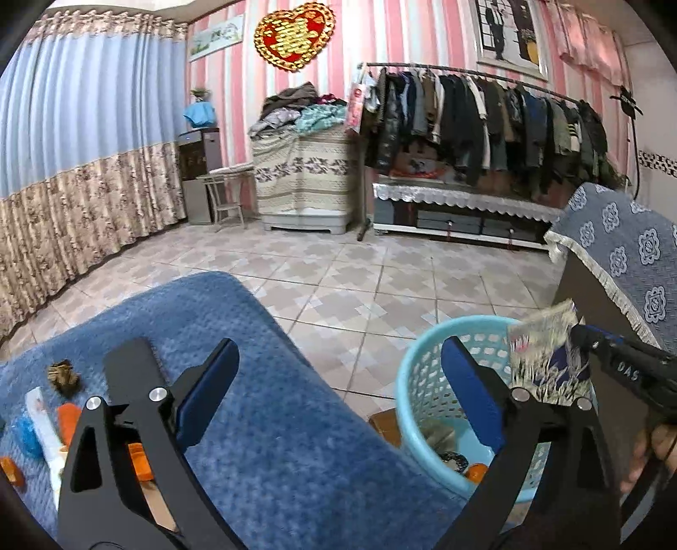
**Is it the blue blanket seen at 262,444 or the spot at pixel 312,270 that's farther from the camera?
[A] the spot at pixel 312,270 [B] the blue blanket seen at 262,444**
A

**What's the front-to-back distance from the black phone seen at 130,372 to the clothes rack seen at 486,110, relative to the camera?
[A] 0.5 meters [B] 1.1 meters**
B

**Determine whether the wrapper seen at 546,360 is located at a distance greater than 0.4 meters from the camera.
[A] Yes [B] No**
B

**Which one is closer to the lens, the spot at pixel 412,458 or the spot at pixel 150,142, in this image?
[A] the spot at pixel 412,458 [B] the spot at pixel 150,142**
A

